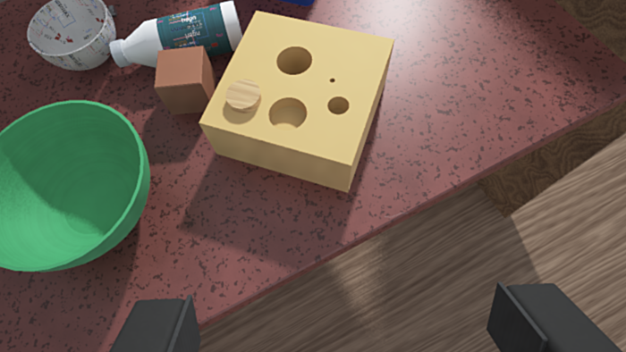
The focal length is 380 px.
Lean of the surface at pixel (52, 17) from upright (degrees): 9°
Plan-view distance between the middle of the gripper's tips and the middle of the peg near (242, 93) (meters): 0.233 m
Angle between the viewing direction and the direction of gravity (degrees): 25°
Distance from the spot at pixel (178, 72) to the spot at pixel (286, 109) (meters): 0.129 m
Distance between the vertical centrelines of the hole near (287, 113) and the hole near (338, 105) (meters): 0.049 m
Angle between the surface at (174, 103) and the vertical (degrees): 0°
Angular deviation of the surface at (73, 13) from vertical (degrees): 18°
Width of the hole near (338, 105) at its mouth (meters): 0.021 m
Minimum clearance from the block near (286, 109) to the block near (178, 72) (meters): 0.026 m
